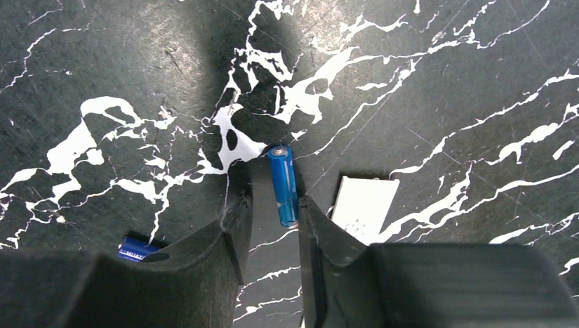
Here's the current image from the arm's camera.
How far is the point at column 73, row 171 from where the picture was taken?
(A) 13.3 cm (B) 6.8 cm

(A) 13.3 cm

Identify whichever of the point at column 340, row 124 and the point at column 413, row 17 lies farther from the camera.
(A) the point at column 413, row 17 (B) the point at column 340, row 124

(B) the point at column 340, row 124

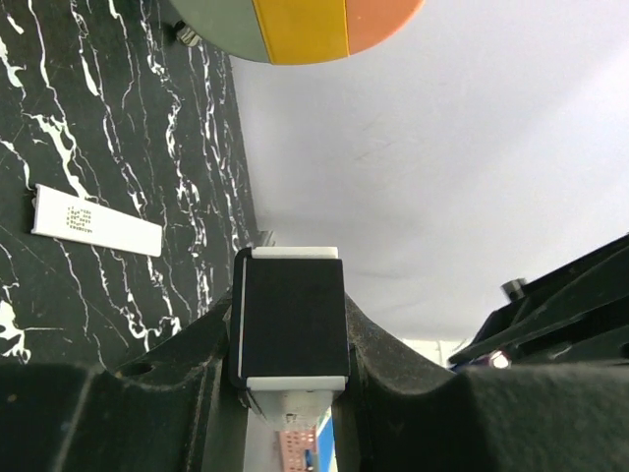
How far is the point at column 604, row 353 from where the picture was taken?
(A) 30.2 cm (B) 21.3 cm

(B) 21.3 cm

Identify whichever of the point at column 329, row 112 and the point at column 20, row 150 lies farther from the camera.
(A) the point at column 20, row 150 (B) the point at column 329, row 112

(B) the point at column 329, row 112

